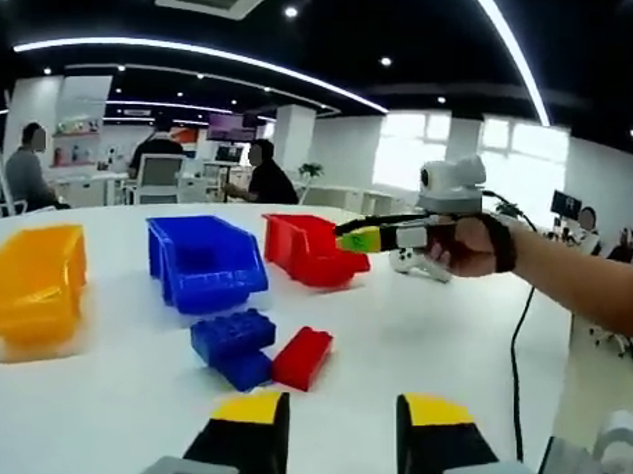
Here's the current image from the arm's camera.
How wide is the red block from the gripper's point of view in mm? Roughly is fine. 34 millimeters
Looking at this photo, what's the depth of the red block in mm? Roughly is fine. 226 millimeters
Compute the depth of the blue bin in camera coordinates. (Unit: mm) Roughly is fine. 409 millimeters
